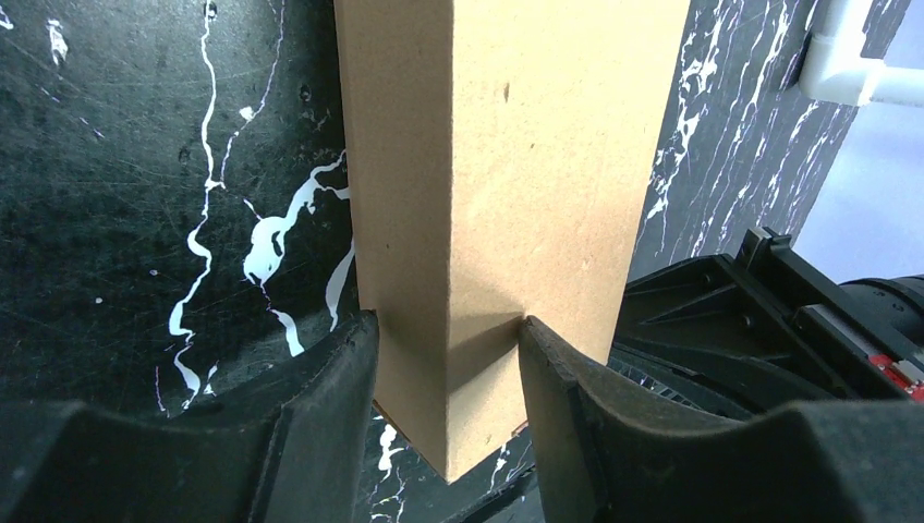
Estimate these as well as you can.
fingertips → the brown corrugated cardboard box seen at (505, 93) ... 7.4 cm.
